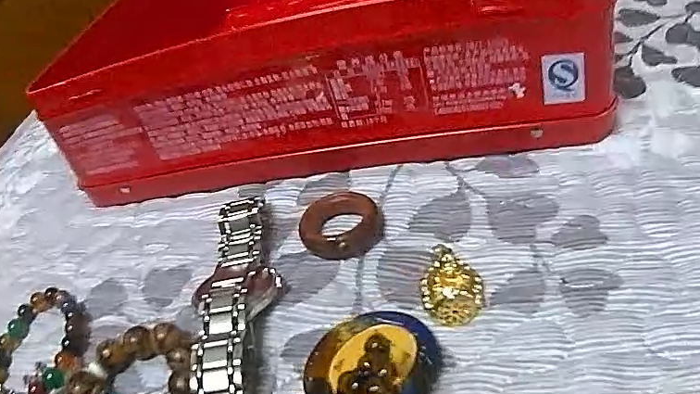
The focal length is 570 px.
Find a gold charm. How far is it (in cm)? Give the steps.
Position in the image: (451, 292)
Endpoints: (428, 314), (468, 266)
Apparent size = √((468 - 428)² + (314 - 266)²) = 62 px
Real size ≈ 2.0 cm
Distance from the camera = focal length × real size / apparent size = 570 × 2.0 / 62 = 18.4 cm
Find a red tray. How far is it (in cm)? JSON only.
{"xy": [441, 16], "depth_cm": 17.3}
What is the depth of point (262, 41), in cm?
18.5
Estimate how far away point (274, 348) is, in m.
0.176
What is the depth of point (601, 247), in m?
0.170
